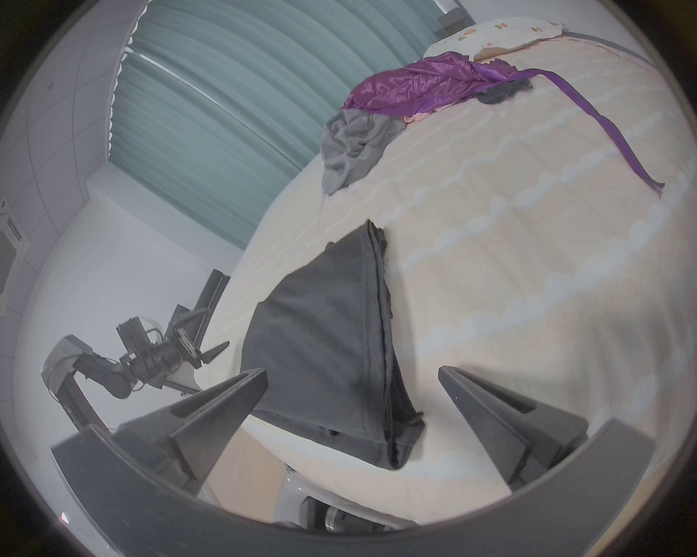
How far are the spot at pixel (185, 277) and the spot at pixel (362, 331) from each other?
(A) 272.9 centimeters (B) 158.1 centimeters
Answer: (A)
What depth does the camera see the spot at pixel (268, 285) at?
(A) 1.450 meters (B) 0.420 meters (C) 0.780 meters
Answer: (B)
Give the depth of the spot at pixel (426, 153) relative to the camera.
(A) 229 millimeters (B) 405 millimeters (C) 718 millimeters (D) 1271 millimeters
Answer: (A)
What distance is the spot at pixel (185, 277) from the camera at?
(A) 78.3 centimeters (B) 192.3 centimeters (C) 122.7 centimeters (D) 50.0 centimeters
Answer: (B)
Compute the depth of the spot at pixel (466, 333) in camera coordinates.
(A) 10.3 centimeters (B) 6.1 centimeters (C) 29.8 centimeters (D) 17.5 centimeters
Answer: (A)
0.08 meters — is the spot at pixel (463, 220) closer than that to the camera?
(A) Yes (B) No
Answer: (B)
